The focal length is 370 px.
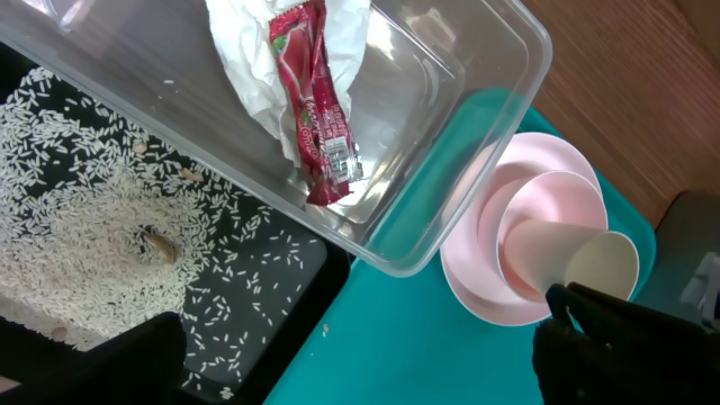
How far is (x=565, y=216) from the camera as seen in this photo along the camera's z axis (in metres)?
0.364

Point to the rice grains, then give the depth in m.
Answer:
[91, 214], 0.259 m

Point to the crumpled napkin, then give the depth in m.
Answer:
(243, 45), 0.244 m

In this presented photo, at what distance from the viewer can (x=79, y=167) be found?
254 millimetres

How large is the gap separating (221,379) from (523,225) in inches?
11.66

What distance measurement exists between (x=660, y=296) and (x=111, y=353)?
1.614 feet

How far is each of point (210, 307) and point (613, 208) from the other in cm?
41.7

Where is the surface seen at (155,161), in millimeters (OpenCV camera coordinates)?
(-151, -31, 267)

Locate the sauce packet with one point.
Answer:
(309, 107)

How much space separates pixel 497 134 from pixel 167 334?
0.211m

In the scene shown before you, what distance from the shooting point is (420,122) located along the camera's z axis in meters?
0.318

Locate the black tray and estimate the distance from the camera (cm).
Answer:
(295, 270), 30.8 cm

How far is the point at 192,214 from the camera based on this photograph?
0.915ft

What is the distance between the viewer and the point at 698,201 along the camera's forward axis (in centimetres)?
40.8

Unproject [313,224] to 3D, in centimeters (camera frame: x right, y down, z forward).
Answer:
(-2.9, 1.2, 21.8)

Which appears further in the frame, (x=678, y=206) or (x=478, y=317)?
(x=678, y=206)

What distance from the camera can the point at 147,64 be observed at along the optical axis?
0.846 feet

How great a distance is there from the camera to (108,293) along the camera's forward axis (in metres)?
0.269

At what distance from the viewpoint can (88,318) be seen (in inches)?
10.52

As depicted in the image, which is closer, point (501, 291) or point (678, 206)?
point (501, 291)

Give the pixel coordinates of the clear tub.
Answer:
[473, 78]

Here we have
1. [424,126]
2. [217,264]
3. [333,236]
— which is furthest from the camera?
[424,126]
